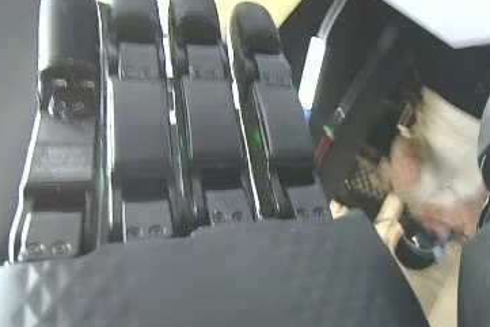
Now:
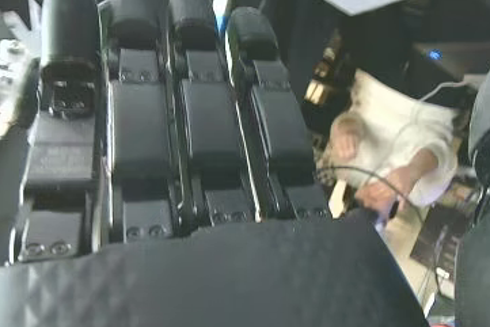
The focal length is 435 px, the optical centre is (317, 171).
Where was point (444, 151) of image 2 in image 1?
out of view
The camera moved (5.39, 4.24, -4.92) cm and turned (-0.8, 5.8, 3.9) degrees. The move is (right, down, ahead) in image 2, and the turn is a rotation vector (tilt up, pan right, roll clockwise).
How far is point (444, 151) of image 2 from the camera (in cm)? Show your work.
In image 1: out of view, so can't triangulate
Depth ~ 153.4 cm
